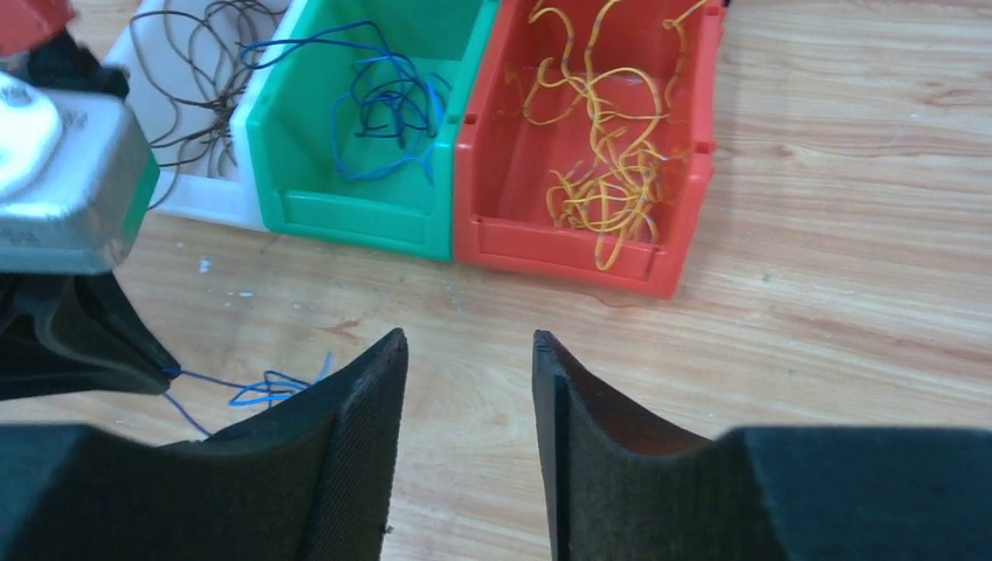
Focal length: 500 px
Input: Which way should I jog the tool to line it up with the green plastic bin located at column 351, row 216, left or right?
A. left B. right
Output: A.
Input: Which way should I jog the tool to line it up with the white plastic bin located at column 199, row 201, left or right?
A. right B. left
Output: B.
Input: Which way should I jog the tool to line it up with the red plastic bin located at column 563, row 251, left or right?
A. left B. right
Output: B.
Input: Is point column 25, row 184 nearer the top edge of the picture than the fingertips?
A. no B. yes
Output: B.
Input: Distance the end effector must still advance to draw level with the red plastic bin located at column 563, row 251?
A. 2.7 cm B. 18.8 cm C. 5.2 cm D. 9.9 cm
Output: D.
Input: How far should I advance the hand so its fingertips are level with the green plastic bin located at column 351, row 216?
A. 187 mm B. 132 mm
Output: B.
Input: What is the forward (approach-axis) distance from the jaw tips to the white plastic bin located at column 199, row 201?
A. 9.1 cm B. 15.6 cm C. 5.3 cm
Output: B.
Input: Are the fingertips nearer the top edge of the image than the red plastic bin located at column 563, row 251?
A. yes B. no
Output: B.
